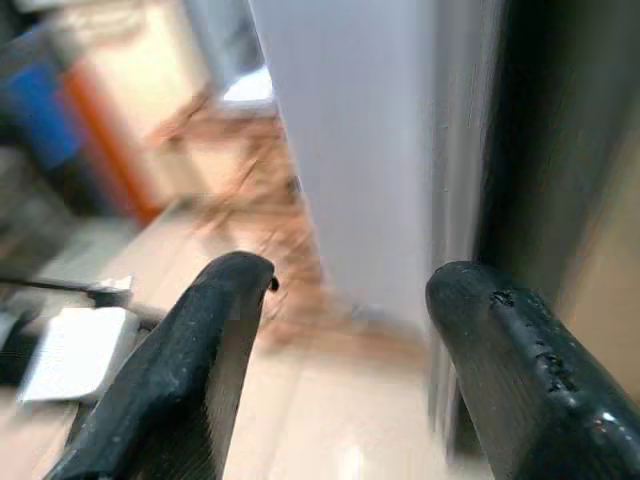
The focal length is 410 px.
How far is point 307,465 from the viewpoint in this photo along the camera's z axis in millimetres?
795

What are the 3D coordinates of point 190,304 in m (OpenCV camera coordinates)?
(-0.022, 0.012, 0.069)

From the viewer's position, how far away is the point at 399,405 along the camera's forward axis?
82.1cm

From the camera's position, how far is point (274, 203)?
2.746ft

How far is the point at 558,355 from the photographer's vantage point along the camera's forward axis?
0.204 ft

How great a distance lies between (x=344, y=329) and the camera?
3.122ft

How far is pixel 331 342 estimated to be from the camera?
0.937m

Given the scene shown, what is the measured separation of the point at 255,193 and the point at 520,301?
787 millimetres

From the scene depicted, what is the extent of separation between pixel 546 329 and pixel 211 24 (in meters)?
1.126

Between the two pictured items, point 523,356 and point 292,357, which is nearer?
point 523,356

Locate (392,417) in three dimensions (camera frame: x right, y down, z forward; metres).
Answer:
(0.145, 0.363, 0.813)

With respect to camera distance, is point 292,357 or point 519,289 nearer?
point 519,289

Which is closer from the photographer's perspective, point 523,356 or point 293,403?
point 523,356

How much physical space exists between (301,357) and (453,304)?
0.886 m

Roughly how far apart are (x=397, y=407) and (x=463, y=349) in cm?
80.8

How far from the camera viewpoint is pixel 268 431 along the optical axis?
84.3 cm

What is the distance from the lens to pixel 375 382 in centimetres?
85.5

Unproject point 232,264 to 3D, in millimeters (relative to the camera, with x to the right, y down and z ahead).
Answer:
(-19, 6, 90)

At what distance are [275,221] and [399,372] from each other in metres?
0.410

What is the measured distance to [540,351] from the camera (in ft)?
0.207

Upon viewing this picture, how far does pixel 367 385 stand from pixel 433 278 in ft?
2.680
